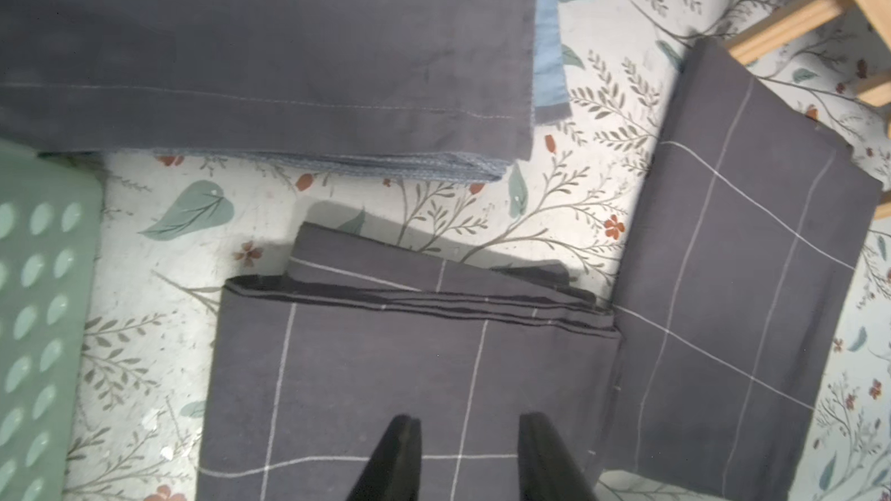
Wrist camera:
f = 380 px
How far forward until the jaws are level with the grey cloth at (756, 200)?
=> ~17.1 cm
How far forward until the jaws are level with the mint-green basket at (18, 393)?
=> ~1.8 cm
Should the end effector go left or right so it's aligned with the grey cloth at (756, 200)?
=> right
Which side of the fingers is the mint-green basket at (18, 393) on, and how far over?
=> left by 13.6 cm
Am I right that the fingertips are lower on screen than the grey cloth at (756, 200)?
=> yes
